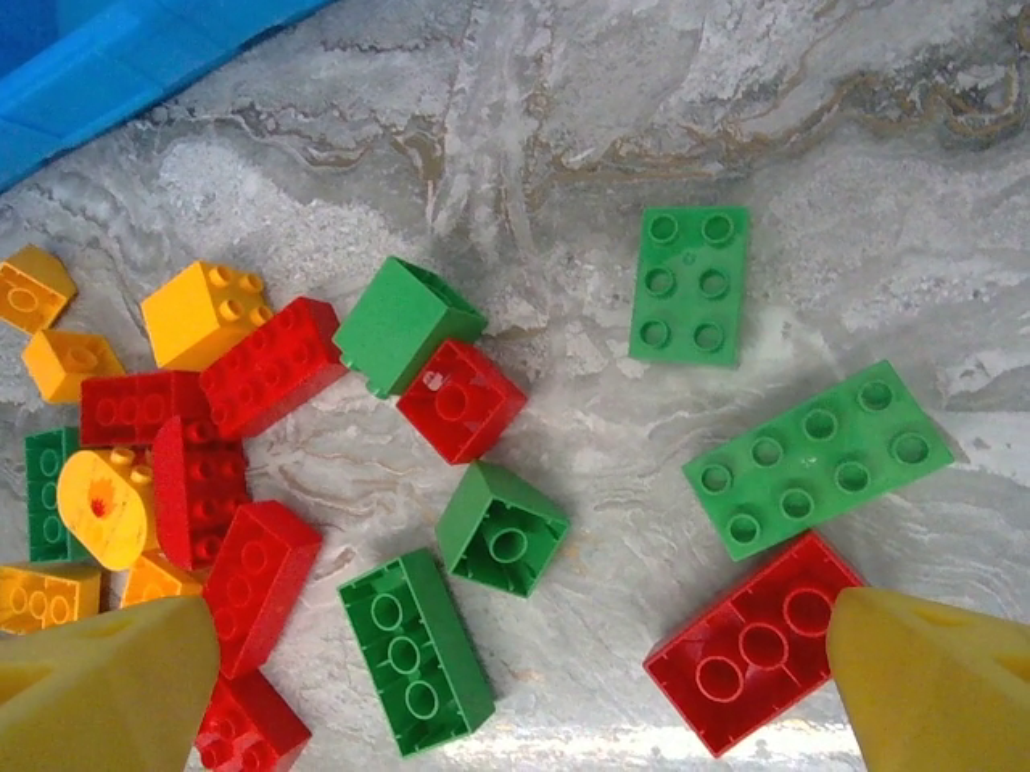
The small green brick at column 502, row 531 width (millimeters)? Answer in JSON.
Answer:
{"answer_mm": 40}
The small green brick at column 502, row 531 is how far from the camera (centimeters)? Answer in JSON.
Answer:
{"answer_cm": 20.6}
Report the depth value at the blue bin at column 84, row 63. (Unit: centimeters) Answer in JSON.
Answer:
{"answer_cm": 26.1}
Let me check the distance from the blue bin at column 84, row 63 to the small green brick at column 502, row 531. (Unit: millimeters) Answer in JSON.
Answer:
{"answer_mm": 261}
